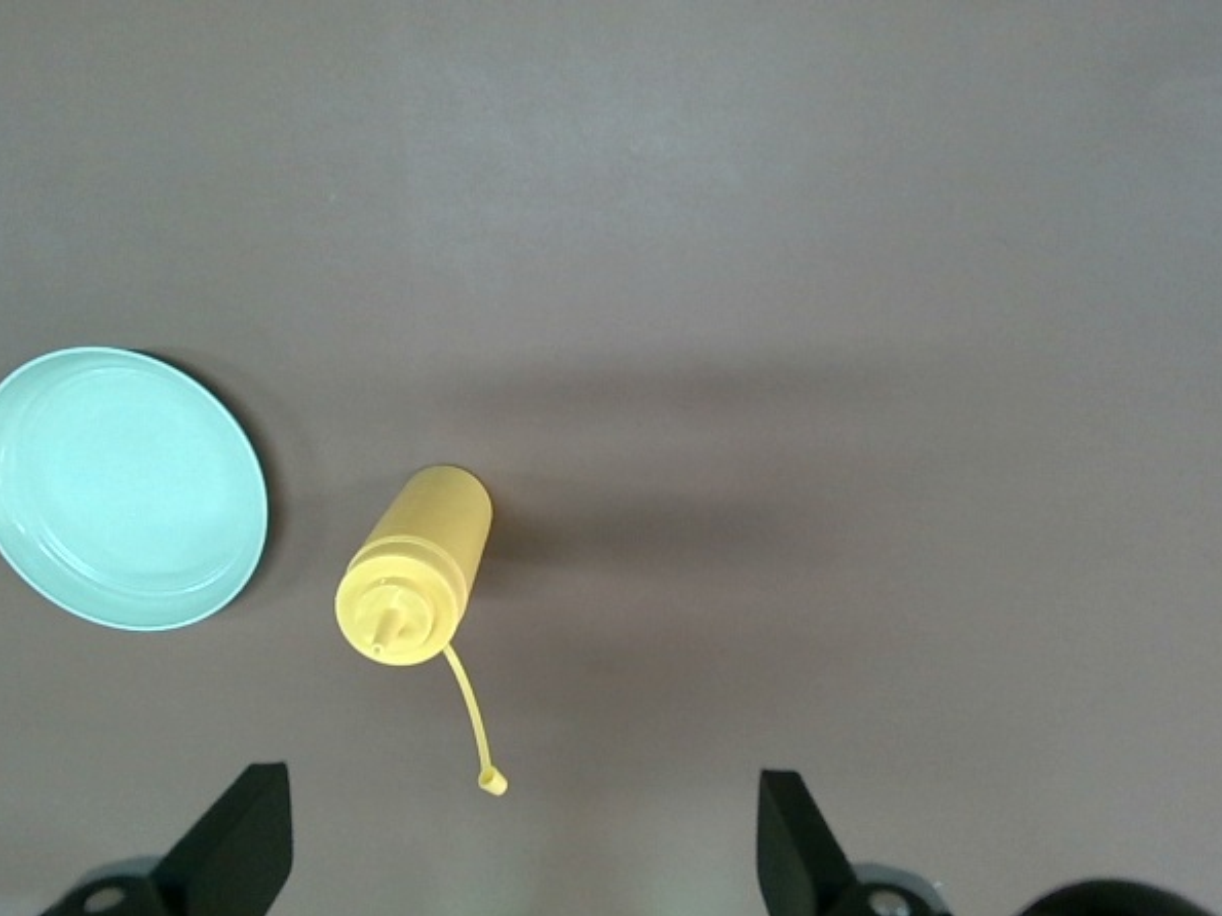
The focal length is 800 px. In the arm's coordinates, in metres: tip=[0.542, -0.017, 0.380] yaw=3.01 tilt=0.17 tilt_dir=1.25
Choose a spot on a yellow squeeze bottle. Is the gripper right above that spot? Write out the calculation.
Yellow squeeze bottle: pixel (403, 594)
Spot straight below the gripper: (579, 427)
Error right in the picture: about -0.081 m
Error up in the picture: about -0.048 m
Picture right, in the arm's axes = (cos(yaw), sin(yaw)) = (cos(3.01), sin(3.01)) = (-0.991, 0.131)
Picture up, in the arm's axes = (-sin(yaw), cos(yaw)) = (-0.131, -0.991)
Move = error right * picture right + error up * picture up = -0.081 * (-0.991, 0.131) + (-0.048) * (-0.131, -0.991) = (0.087, 0.037) m
Goal = tip + move = (0.542, -0.017) + (0.087, 0.037) = (0.629, 0.020) m
Distance to move = sqrt(0.087^2 + 0.037^2) = 0.095 m
Lined up (within 0.02 m)? 0.095 >= 0.02, so no
